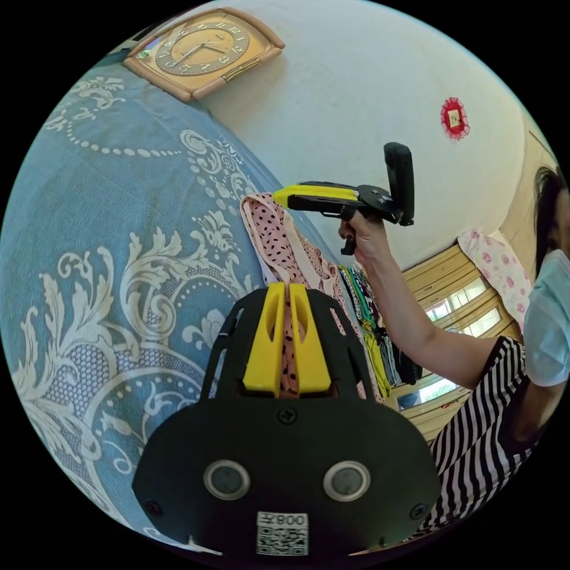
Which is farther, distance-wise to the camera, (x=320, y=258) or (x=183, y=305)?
(x=320, y=258)

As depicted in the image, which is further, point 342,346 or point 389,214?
point 389,214

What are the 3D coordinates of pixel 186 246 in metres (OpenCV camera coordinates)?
(-0.092, -0.038, 0.132)

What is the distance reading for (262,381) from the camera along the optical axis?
62 mm

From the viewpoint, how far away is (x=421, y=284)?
1364mm

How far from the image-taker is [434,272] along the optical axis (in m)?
1.31

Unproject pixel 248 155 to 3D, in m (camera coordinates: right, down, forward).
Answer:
(-0.121, -0.409, 0.407)

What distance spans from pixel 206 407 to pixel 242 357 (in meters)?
0.03

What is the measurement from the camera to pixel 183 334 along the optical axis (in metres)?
0.10

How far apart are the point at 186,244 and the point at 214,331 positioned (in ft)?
0.27

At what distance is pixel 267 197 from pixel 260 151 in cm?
38.1

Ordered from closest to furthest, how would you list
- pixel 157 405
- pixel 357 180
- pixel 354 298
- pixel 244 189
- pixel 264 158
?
pixel 157 405 < pixel 244 189 < pixel 264 158 < pixel 357 180 < pixel 354 298

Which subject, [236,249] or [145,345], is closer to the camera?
[145,345]

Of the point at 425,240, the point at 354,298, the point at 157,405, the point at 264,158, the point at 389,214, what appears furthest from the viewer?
the point at 425,240

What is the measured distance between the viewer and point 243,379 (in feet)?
0.20

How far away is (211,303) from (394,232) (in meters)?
1.26

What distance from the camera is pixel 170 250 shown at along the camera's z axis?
115mm

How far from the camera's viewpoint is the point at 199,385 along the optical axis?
0.305ft

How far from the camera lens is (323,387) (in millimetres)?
60

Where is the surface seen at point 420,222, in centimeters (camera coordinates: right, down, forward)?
(98.0, -48.4, 94.3)

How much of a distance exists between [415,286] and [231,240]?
5.966 ft

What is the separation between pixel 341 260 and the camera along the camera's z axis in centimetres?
115.8

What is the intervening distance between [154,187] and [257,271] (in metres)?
0.16
